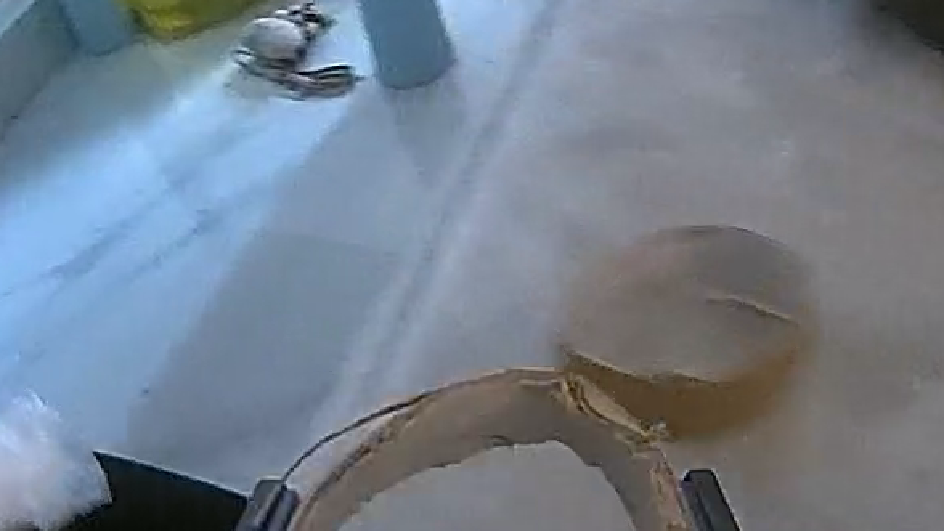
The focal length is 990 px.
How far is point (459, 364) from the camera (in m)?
0.24
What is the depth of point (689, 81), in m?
0.29
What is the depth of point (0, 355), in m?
0.88
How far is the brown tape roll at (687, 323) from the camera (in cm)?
22.0
